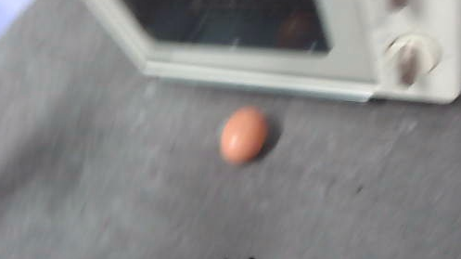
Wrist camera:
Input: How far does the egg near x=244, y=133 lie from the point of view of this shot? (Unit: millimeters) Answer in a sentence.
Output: The egg near x=244, y=133 has a depth from the camera of 402 mm.
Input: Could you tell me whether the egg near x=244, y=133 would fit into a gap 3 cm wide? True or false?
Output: False
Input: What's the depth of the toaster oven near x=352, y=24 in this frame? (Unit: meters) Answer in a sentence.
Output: Looking through the camera, the toaster oven near x=352, y=24 is about 0.323 m away.
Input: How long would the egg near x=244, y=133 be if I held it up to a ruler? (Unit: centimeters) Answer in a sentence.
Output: From one end to the other, the egg near x=244, y=133 is roughly 6.2 cm.
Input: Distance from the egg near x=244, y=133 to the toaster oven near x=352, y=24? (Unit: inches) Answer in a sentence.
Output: As the crow flies, the toaster oven near x=352, y=24 to the egg near x=244, y=133 is 5.4 in.
